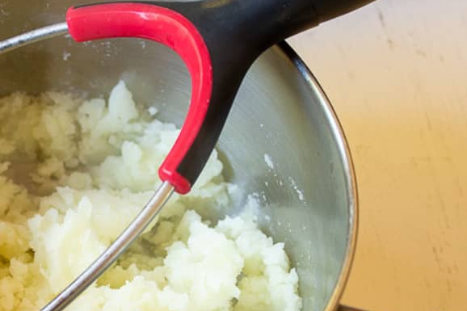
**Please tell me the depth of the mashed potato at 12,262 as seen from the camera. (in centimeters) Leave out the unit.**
44.7

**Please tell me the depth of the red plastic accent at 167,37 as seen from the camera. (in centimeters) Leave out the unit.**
41.0

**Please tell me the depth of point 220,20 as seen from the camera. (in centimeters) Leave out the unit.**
40.1

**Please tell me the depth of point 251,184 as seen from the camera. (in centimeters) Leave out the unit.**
46.5

